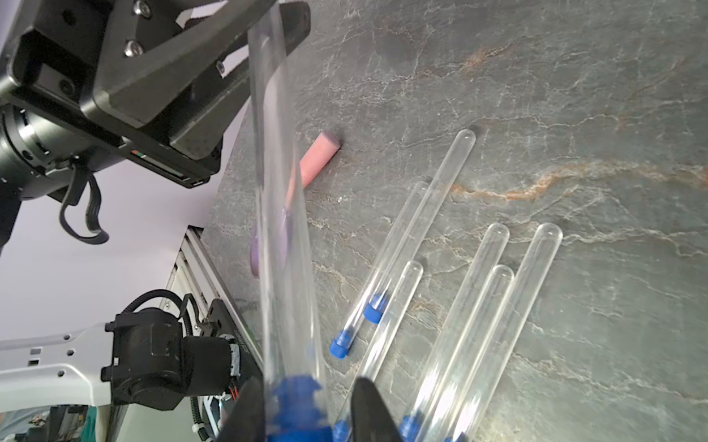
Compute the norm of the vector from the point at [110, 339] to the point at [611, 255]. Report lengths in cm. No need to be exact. 43 centimetres
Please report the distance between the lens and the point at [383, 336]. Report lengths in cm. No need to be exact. 32 centimetres
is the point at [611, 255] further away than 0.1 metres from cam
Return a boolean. True
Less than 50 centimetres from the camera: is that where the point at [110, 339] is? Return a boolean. True
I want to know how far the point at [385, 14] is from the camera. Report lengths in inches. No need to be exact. 16 inches
